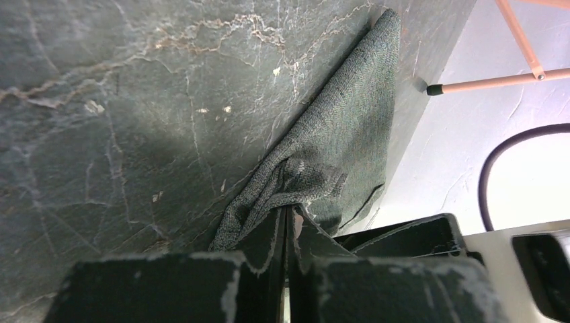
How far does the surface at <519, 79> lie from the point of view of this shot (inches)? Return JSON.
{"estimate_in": 17.1}
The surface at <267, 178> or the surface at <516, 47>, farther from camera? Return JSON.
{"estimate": "surface at <516, 47>"}
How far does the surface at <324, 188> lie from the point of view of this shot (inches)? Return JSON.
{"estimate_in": 6.0}
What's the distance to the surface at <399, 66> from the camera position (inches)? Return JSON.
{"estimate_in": 10.6}
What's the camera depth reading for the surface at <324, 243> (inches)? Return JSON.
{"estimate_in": 3.3}
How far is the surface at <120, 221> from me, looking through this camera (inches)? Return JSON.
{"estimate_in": 3.1}
